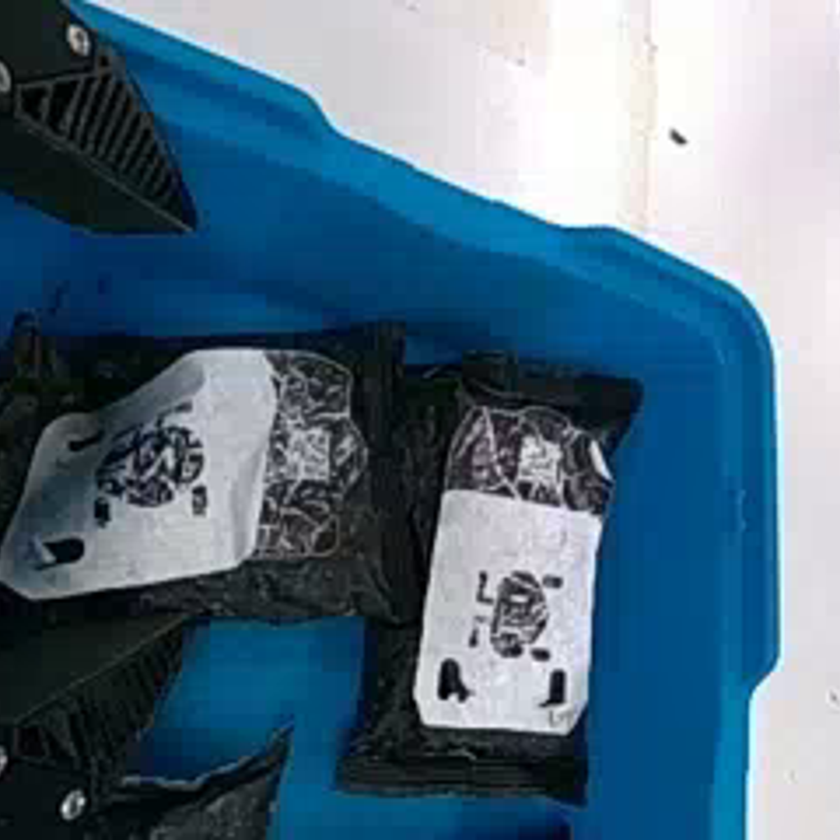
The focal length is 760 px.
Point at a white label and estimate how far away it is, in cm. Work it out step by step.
Position in the image: (187, 481)
Endpoints: (26, 494), (357, 436)
Size in pixels = sqrt((357 - 26)^2 + (494 - 436)^2) = 336 px
Actual size: about 8.1 cm
Distance from the camera = focal length * actual size / size in pixels = 760 * 8.1 / 336 = 18.3 cm
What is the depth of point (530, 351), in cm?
26.0
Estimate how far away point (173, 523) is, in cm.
17.5
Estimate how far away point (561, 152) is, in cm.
32.3
